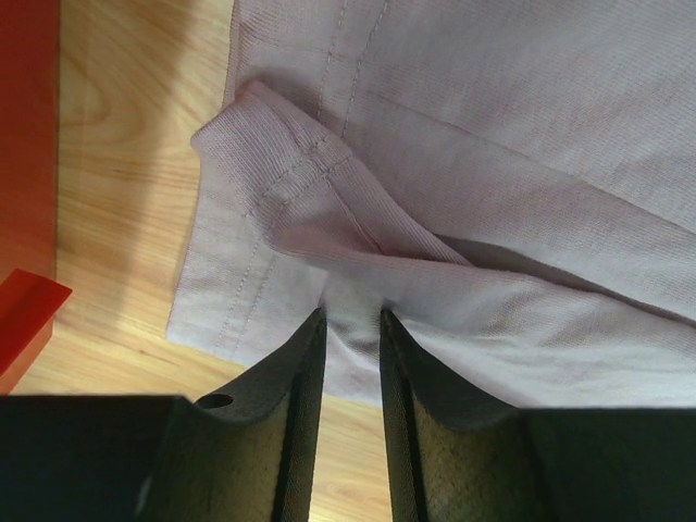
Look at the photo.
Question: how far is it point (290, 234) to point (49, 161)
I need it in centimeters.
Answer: approximately 7.5 cm

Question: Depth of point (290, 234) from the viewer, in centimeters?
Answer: approximately 11.3 cm

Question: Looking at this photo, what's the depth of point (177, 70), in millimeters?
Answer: approximately 102 mm

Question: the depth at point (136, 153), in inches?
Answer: approximately 4.8 in

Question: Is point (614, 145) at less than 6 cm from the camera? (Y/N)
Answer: N

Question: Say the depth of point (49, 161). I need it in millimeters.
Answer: approximately 121 mm

